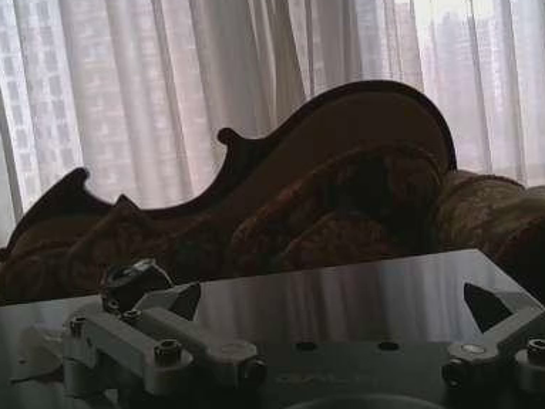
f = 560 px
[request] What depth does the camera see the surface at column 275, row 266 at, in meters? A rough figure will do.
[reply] Around 1.69m
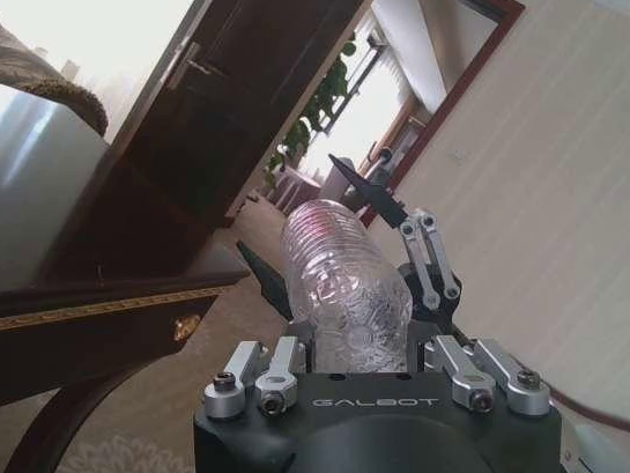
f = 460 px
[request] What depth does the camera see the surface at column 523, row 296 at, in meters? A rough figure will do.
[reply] Around 2.17m
